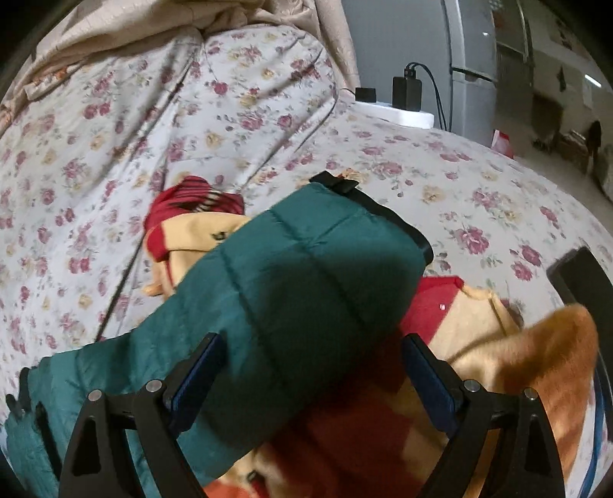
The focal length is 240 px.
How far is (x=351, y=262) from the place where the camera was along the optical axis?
5.14 inches

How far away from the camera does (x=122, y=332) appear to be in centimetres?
24.9

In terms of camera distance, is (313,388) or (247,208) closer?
(313,388)

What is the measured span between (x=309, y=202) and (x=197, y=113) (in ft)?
0.866

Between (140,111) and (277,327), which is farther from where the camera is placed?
(140,111)

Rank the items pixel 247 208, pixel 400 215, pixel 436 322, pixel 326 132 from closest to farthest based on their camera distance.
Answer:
pixel 436 322 < pixel 400 215 < pixel 247 208 < pixel 326 132

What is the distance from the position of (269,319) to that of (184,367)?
5.2 cm

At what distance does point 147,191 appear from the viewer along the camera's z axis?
239mm

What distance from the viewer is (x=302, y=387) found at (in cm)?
11.3

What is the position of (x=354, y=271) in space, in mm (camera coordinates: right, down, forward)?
(25, 0, 128)

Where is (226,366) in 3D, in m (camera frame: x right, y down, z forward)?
(-0.043, 0.050, 0.112)

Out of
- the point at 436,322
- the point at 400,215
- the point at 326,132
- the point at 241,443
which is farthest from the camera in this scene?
the point at 326,132

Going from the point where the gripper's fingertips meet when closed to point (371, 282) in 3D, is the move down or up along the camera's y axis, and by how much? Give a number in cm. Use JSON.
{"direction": "up", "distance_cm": 3.0}

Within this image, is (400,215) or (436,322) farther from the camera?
(400,215)

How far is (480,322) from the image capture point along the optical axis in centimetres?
12.3

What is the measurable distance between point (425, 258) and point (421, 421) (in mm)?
99

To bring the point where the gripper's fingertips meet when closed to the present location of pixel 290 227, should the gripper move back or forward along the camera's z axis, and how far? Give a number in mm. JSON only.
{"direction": "forward", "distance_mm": 25}

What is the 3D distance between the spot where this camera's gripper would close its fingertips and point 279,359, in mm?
24

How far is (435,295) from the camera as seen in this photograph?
0.141 m

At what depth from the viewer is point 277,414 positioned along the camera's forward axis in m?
0.109

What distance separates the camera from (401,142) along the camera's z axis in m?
0.303

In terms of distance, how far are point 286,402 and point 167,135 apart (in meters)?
0.347

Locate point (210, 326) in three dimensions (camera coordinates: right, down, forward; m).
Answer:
(-0.061, 0.034, 0.134)

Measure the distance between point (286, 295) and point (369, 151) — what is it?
259 millimetres

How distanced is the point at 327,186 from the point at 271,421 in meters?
0.161

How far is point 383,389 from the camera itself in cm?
12.1

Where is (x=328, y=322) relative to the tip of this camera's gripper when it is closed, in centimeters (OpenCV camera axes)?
(0.9, -1.0, -1.0)
